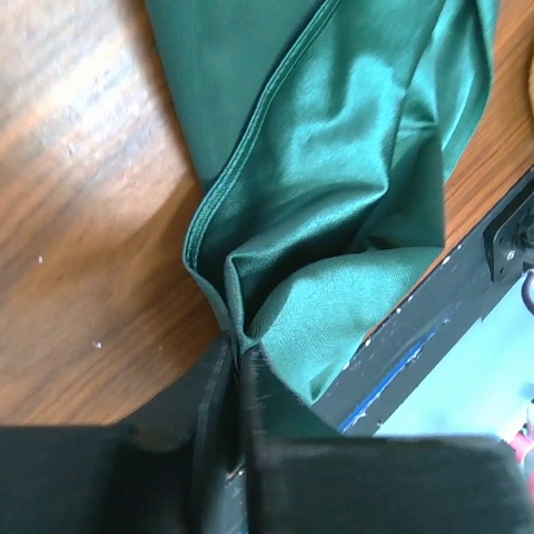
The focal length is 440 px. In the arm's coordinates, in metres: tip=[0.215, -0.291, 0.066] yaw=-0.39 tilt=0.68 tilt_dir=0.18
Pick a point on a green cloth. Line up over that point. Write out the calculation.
Green cloth: pixel (330, 114)
Spot straight below the gripper: (169, 275)
Offset right in the image ≈ 0.072 m
Offset up in the image ≈ 0.063 m
Image right, in the arm's axes = (cos(yaw), sin(yaw)) = (cos(-0.39), sin(-0.39)) = (0.925, -0.380)
Image up, in the arm's axes = (-sin(yaw), cos(yaw)) = (0.380, 0.925)
Move = offset right × image right + offset up × image up = 0.072 × (0.925, -0.380) + 0.063 × (0.380, 0.925) = (0.091, 0.031) m
New position = tip + move = (0.215, -0.291) + (0.091, 0.031) = (0.306, -0.260) m
Length of the move = √(0.091² + 0.031²) = 0.096 m
Lined up before moving (within 0.02 m)? 0.096 ≥ 0.02, so no
